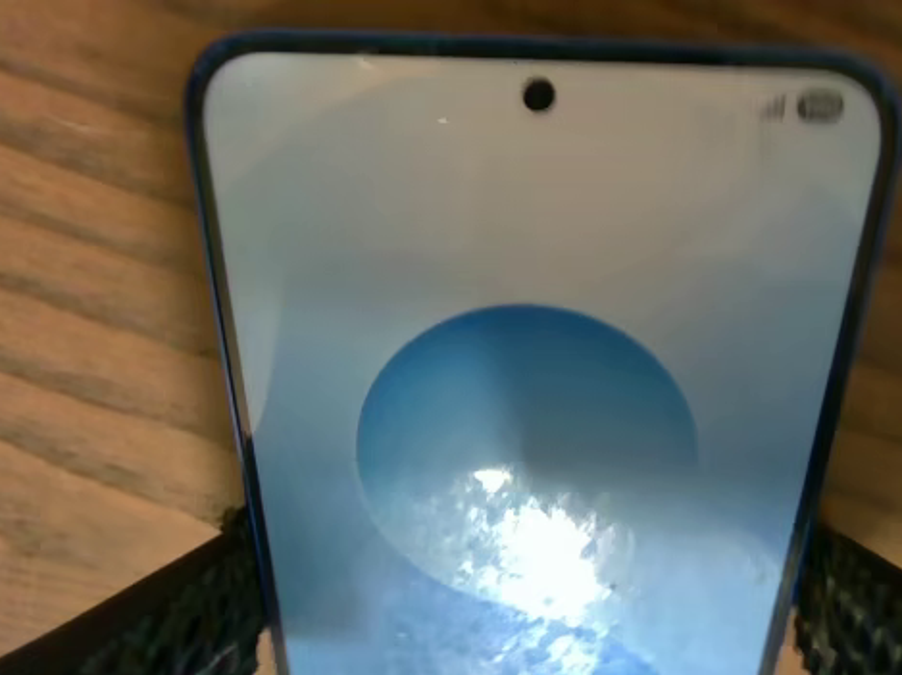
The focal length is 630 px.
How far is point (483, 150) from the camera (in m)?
0.06
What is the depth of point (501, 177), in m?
0.06
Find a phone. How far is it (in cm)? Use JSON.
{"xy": [543, 229], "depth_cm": 6.6}
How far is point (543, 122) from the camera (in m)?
0.06
